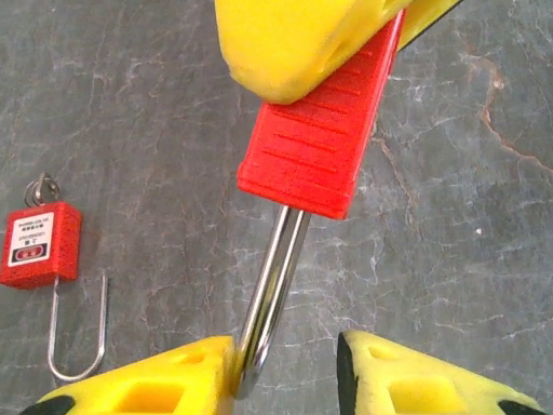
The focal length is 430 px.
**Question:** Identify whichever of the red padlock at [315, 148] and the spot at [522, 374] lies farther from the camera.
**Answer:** The spot at [522, 374], I'd say.

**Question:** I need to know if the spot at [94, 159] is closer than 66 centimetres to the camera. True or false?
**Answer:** true

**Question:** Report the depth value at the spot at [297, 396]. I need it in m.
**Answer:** About 0.205 metres.

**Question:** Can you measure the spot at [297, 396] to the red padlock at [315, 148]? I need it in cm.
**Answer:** About 16.5 centimetres.

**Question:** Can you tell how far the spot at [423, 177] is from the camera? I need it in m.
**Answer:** I'd say 0.237 metres.

